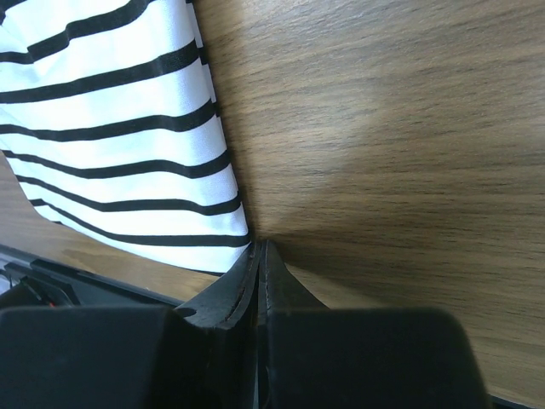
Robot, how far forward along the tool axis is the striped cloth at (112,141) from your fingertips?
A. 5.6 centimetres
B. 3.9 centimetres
B
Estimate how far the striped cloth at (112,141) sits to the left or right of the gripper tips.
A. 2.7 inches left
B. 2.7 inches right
A
